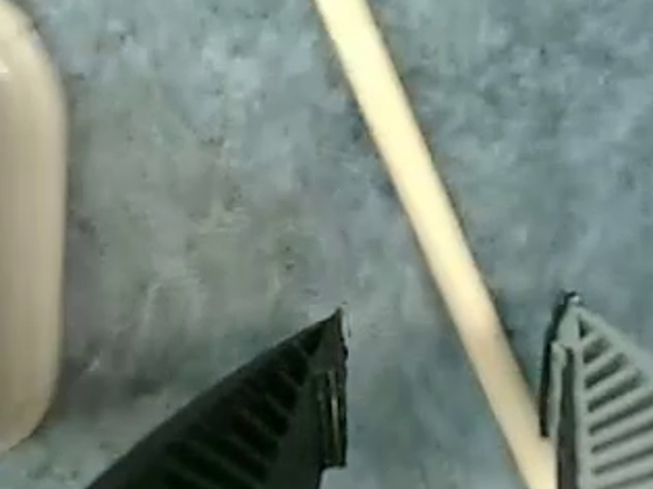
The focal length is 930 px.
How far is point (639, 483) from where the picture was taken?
0.307ft

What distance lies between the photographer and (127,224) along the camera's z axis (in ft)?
0.427

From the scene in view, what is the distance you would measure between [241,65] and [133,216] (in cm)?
2.6

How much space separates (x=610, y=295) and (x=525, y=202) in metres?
0.018

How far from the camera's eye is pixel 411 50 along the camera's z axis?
11.7 cm

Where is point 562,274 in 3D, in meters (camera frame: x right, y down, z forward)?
(0.032, 0.004, 0.125)

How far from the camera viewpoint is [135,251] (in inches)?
5.16

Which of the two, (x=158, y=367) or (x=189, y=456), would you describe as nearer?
(x=189, y=456)

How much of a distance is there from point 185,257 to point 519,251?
0.149ft

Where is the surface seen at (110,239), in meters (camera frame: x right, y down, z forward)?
(-0.029, -0.001, 0.131)

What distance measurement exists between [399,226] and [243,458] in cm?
3.8

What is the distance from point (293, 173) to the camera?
0.125m

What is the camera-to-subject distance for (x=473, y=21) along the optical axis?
4.50 inches

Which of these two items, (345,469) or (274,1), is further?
(345,469)

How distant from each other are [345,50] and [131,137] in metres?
0.032

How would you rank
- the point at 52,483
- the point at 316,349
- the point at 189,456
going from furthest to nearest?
the point at 52,483
the point at 316,349
the point at 189,456

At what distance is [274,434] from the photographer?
0.366 feet

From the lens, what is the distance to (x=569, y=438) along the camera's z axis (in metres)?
0.104

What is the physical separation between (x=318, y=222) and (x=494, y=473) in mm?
46

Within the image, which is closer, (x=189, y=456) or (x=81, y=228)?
(x=189, y=456)

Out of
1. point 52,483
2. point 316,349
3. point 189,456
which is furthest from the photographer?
point 52,483

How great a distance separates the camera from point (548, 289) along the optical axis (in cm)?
12.6

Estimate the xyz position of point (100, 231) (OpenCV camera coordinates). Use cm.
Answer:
(-3.1, -0.2, 13.1)
